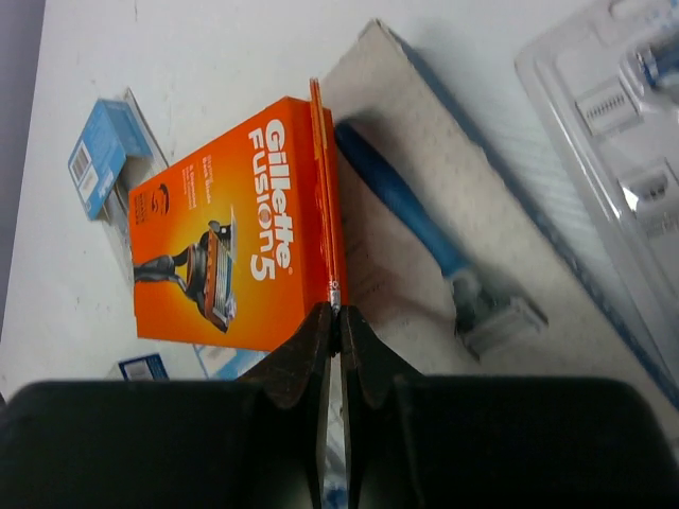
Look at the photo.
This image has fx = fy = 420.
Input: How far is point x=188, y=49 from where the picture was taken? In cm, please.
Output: ~30.6 centimetres
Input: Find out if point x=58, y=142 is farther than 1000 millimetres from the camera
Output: no
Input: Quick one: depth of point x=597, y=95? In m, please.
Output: ~0.158 metres
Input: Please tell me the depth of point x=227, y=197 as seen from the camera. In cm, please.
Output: ~19.1 centimetres
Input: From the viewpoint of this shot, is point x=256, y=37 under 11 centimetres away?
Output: no
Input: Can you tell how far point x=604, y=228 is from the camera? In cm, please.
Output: ~15.9 centimetres
